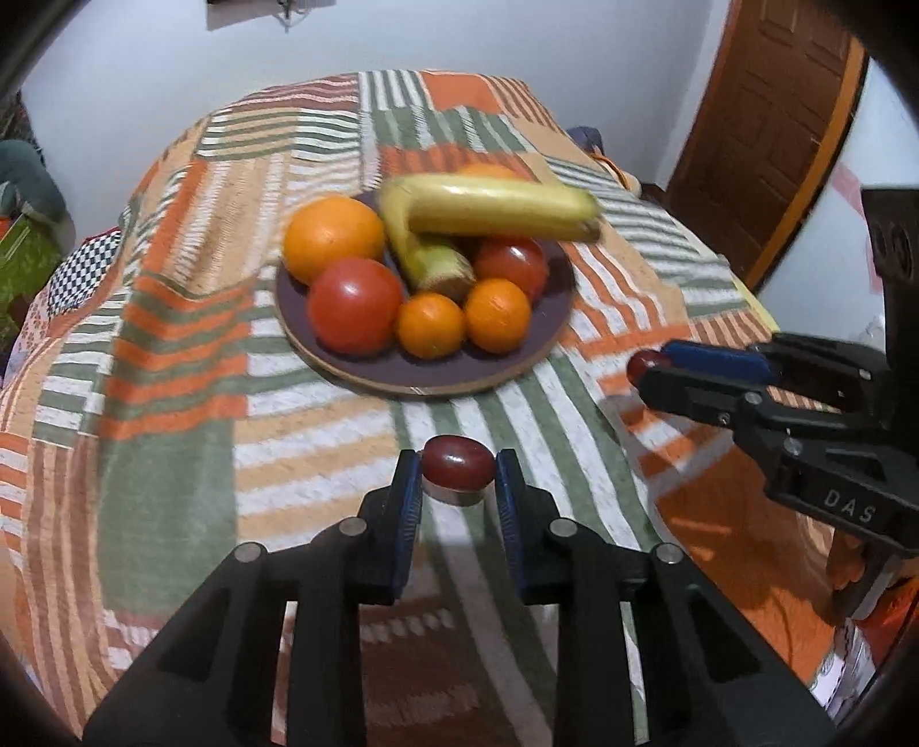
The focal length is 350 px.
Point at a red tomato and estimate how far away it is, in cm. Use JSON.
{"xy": [355, 299], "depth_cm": 15.5}
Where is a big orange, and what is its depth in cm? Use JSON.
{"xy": [336, 226], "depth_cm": 17.7}
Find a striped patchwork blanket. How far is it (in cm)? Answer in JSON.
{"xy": [167, 431], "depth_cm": 14.3}
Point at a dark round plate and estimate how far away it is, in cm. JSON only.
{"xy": [470, 369], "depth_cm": 17.9}
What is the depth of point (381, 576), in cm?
6.5
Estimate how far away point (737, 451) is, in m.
0.160
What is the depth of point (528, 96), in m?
0.491
